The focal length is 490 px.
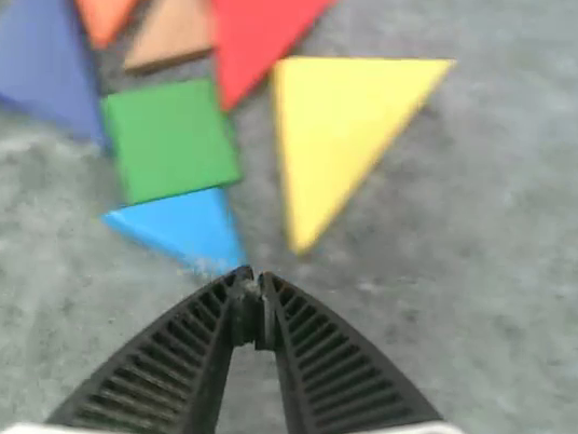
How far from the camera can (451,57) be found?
0.646 feet

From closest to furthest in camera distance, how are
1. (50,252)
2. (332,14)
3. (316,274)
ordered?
(50,252)
(316,274)
(332,14)

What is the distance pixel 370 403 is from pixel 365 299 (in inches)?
3.25

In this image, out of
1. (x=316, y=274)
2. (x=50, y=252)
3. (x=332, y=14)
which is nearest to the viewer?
(x=50, y=252)

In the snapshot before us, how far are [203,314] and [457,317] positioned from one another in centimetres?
10.4

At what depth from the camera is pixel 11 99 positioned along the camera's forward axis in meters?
0.139

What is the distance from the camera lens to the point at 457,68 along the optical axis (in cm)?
19.7

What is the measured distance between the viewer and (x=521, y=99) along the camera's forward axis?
203mm

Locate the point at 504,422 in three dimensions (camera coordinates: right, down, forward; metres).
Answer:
(0.074, 0.071, 0.174)

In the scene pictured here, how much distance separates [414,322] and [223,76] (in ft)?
0.346

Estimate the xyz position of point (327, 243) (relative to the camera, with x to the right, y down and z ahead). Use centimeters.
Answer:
(1.3, 0.9, 16.7)

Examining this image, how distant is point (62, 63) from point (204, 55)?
46mm

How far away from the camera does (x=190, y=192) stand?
0.489 feet

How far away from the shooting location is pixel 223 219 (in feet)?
0.491

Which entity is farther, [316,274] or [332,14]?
[332,14]

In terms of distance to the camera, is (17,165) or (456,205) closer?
(17,165)

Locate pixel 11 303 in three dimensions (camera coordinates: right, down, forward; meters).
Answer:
(-0.077, 0.024, 0.135)

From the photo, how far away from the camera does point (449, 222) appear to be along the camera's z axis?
182 millimetres

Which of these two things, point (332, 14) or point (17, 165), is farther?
point (332, 14)

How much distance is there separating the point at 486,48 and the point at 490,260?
3.47 inches

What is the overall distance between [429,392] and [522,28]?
0.508 feet

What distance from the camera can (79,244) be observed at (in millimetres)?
143

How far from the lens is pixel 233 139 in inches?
6.48
